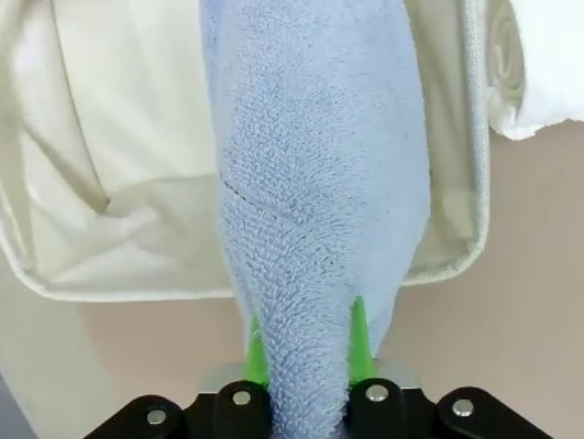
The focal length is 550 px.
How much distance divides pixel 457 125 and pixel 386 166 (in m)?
0.123

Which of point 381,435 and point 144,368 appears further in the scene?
point 144,368

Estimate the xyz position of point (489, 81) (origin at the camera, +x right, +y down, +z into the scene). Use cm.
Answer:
(13.0, -9.0, 34.0)

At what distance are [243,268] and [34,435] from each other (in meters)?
2.243

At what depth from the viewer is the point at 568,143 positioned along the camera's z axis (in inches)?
14.81

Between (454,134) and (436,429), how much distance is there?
0.190 m

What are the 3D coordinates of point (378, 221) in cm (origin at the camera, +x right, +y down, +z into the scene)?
(2.4, 0.1, 14.9)

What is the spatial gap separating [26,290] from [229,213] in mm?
1654

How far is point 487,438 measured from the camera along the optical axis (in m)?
0.097

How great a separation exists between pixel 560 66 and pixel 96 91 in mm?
309

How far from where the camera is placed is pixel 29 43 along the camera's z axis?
33.9 cm

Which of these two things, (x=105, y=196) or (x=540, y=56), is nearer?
(x=540, y=56)

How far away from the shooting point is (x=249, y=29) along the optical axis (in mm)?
152

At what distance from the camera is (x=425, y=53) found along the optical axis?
10.87 inches

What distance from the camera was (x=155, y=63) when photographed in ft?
1.193

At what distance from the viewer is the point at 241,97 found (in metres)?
0.147

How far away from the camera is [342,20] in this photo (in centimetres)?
15.3

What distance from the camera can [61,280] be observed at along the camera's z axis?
12.93 inches

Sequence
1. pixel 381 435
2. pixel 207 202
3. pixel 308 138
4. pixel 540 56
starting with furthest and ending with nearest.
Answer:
1. pixel 207 202
2. pixel 540 56
3. pixel 308 138
4. pixel 381 435

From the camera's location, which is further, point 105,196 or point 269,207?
point 105,196

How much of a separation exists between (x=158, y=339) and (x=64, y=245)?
0.163 metres

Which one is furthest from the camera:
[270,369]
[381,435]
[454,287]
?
[454,287]

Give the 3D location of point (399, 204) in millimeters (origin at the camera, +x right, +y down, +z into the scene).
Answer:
(31, -4, 159)
